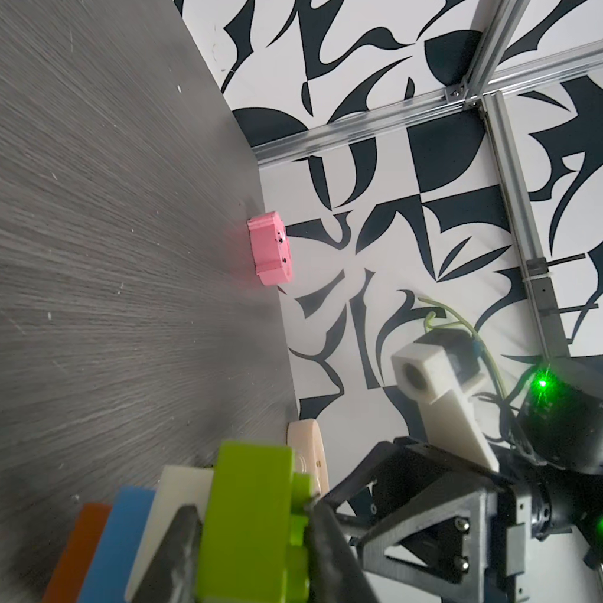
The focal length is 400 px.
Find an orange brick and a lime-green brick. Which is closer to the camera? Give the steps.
Orange brick: pixel (72, 567), depth ≈ 13.2 cm
Lime-green brick: pixel (253, 582), depth ≈ 7.3 cm
Depths: 7.3 < 13.2
Answer: lime-green brick
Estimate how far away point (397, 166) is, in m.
0.769
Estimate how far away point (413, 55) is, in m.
0.636
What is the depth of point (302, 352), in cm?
78.0
